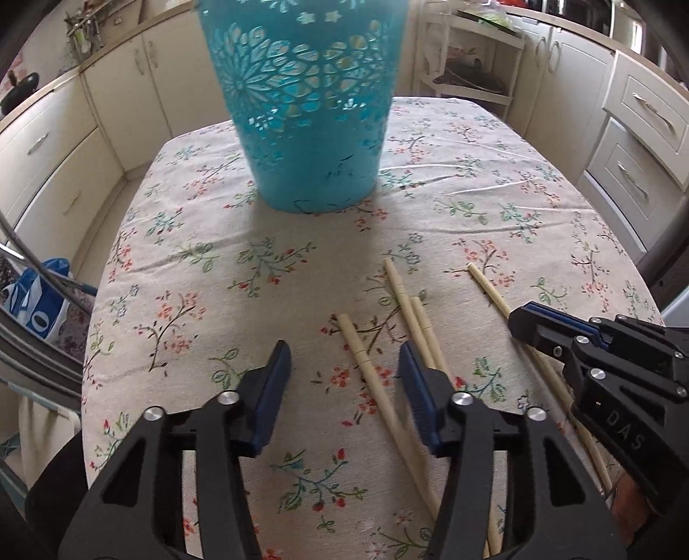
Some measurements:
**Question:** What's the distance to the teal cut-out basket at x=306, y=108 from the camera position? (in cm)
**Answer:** 11.6

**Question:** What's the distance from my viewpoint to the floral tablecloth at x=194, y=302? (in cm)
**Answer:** 14.5

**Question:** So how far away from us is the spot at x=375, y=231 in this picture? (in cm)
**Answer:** 17.7

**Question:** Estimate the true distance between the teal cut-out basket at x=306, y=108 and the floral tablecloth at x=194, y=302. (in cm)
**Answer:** 12.9

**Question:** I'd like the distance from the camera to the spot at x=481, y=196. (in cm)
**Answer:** 19.9

